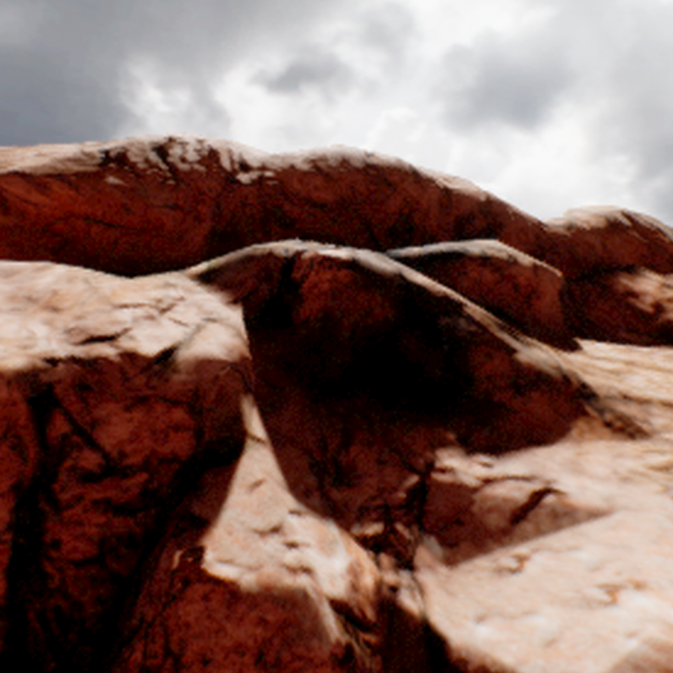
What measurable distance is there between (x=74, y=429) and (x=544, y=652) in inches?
388

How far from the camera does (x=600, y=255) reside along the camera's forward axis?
31969 mm

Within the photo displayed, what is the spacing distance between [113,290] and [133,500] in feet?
21.0

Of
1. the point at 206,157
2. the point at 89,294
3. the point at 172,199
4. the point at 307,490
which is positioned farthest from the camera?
the point at 206,157

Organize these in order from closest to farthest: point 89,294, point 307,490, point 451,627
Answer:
point 451,627
point 307,490
point 89,294

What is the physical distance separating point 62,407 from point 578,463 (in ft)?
38.3

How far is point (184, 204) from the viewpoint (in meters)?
26.5

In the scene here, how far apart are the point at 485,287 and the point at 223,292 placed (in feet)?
27.5

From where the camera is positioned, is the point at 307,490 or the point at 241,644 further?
the point at 307,490

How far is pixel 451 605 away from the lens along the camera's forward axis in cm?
1562

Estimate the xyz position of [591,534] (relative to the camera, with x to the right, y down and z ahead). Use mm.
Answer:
(5048, 3830, 16803)

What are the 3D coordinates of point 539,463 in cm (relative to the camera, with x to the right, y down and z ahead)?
(459, 276, 1883)

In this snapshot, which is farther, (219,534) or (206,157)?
(206,157)

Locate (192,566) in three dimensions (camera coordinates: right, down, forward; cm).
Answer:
(-260, 398, 1448)

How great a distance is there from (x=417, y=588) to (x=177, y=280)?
451 inches

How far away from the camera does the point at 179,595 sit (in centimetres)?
1435

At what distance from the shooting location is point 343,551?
15633 millimetres

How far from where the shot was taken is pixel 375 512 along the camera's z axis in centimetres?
1698

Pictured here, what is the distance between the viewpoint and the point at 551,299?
2703cm

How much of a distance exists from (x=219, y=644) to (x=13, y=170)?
59.6 ft

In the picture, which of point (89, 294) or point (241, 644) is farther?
point (89, 294)

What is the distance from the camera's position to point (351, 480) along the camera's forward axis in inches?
697

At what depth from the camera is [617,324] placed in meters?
29.5
